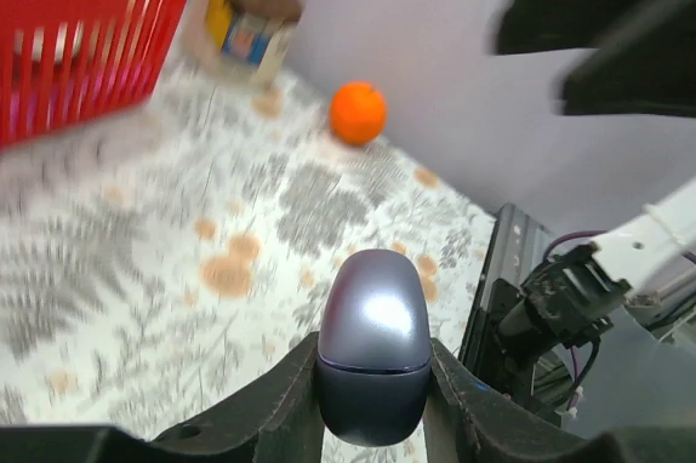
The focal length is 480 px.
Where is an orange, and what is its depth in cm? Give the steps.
Position in the image: (357, 114)
Opposite edges: (358, 81), (358, 144)
Size in the image = 144 - 81 = 63 px
Real size: about 7.8 cm
Distance = focal length * real size / size in the image = 480 * 7.8 / 63 = 59.4 cm
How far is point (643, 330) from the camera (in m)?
0.740
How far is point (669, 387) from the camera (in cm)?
67.9
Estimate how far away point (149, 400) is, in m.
0.329
